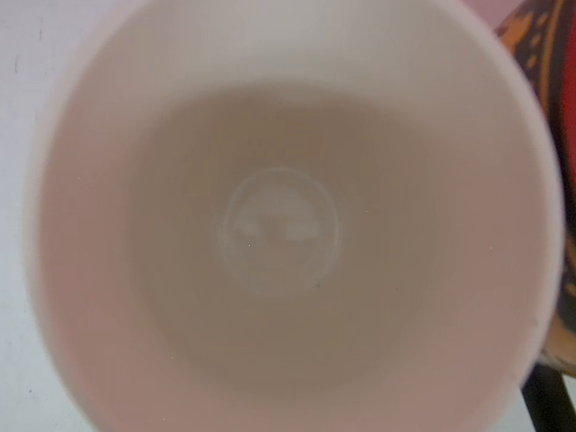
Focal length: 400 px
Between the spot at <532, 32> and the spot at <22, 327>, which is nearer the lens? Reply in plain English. Looks like the spot at <532, 32>.
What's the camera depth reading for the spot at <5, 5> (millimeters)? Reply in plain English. Around 172 millimetres.
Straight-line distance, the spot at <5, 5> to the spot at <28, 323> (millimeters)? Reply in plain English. Estimated: 131 millimetres.
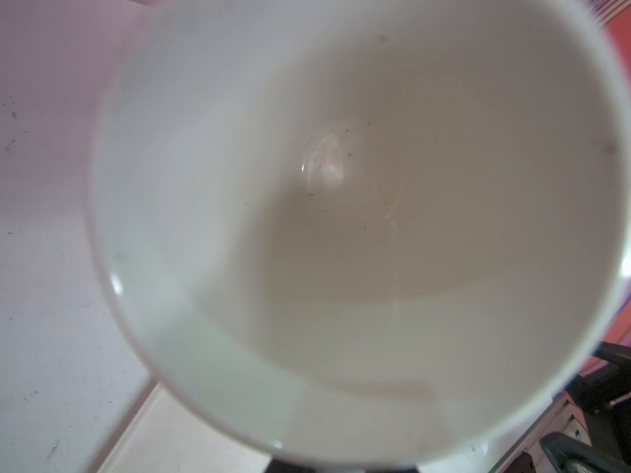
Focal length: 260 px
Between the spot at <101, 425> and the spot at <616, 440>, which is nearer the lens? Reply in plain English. Looks like the spot at <616, 440>.
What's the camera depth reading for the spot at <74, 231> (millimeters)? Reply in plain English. Around 270 millimetres.
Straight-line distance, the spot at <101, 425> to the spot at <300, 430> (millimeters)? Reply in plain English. Estimated: 275 millimetres.
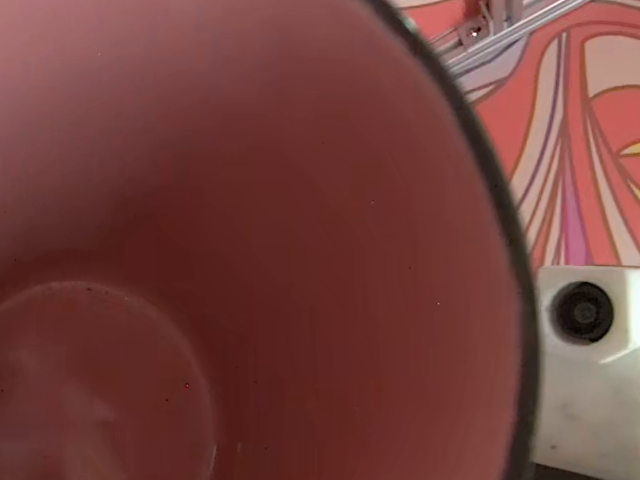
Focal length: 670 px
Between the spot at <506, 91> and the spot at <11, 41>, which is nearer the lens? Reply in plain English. Looks like the spot at <11, 41>.
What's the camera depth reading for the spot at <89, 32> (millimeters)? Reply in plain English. Around 77 millimetres.
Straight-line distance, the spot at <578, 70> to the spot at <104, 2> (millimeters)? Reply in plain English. Estimated: 805 millimetres.
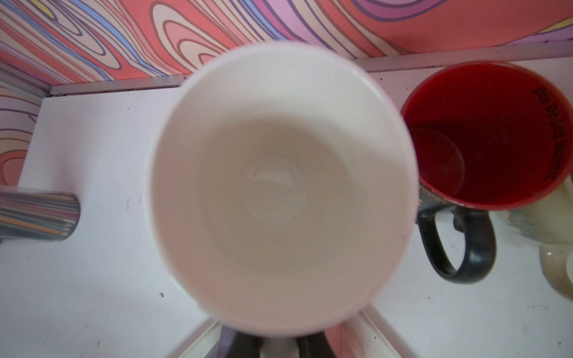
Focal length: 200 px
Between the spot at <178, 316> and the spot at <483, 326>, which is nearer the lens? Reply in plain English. Looks like the spot at <483, 326>.
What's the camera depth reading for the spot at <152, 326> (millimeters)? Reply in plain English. Around 293 millimetres.
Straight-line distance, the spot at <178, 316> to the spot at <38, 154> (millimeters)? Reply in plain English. Estimated: 461 millimetres.
